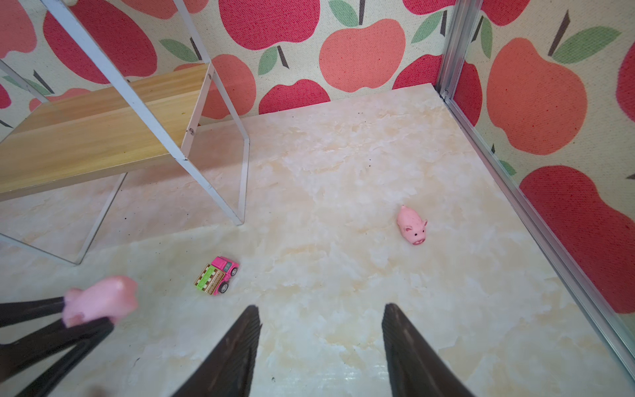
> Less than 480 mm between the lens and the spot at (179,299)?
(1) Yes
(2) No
1
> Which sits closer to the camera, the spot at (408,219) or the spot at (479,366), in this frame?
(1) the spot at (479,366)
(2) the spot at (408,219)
1
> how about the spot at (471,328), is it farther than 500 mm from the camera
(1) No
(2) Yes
1
